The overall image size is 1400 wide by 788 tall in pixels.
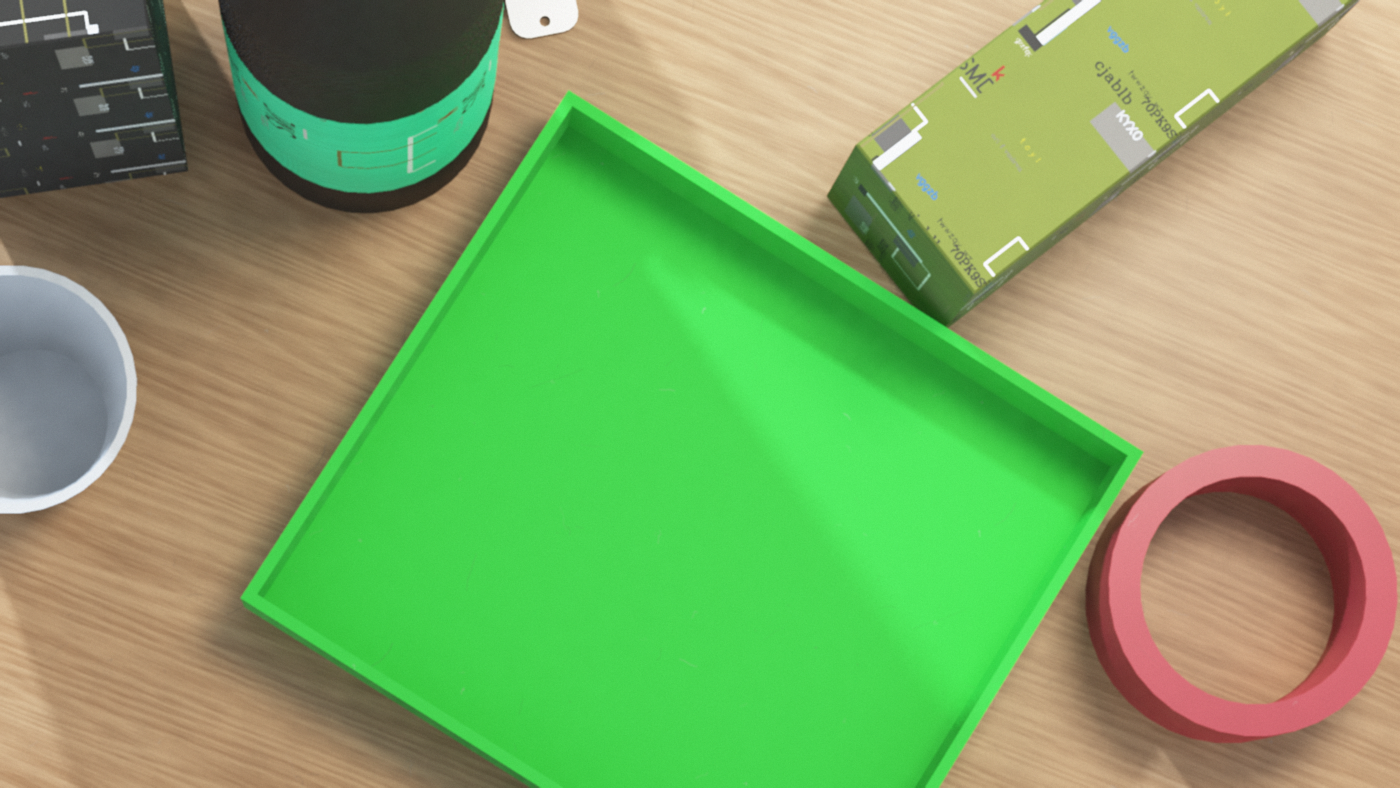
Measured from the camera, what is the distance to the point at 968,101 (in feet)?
4.40

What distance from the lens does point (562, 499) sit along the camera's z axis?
1.41 meters

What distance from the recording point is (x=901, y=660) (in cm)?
140.6

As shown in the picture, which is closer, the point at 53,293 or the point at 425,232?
the point at 53,293

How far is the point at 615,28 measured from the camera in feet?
4.70

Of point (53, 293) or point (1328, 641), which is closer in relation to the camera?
point (53, 293)

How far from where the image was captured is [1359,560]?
4.526 ft

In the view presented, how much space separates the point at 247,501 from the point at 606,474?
0.12 metres

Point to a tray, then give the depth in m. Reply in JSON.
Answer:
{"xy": [686, 498], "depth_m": 1.408}

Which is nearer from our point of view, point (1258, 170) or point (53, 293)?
point (53, 293)

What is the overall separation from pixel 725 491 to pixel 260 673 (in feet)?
0.55

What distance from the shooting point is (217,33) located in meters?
1.42

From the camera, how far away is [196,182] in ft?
4.64

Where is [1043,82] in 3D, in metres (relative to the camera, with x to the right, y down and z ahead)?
(0.112, -0.101, 1.343)

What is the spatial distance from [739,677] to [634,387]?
0.345 feet

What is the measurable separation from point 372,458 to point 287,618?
0.07 meters

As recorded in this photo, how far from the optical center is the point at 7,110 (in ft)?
4.17

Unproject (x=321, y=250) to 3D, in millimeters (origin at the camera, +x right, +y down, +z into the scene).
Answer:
(-129, -49, 1414)
